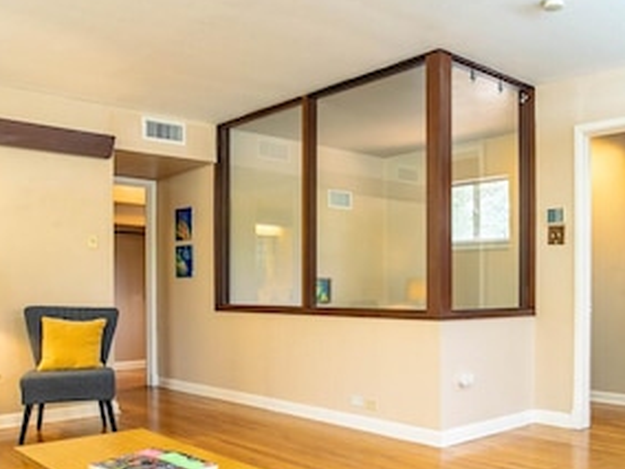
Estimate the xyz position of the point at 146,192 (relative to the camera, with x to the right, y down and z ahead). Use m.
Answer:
(-1.85, -0.44, 7.66)

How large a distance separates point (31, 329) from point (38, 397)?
0.68 m

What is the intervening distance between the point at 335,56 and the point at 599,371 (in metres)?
3.84

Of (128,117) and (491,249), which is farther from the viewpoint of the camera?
(128,117)

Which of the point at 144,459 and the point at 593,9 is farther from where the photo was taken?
the point at 593,9

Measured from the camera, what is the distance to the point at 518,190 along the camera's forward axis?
5148mm

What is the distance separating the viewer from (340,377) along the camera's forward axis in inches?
202

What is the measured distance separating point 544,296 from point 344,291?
1599mm

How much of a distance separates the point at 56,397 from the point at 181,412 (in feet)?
4.27

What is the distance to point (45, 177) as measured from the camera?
556 cm

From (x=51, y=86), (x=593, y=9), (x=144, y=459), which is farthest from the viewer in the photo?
(x=51, y=86)

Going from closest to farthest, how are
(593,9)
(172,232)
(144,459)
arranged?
(144,459), (593,9), (172,232)

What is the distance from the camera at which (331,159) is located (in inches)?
223

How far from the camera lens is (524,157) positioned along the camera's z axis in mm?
5189

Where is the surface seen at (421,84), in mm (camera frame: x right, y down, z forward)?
(792, -1051, 4756)

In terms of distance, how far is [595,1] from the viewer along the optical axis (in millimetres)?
3633

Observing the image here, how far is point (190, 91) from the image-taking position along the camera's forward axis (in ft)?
18.4

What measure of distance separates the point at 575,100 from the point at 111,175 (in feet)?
12.7

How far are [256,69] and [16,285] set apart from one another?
2.53m

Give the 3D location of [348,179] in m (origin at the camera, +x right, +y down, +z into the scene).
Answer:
(0.32, -0.45, 5.60)

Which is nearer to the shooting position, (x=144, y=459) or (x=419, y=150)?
(x=144, y=459)

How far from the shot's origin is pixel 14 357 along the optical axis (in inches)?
209

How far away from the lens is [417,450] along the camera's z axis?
424 cm
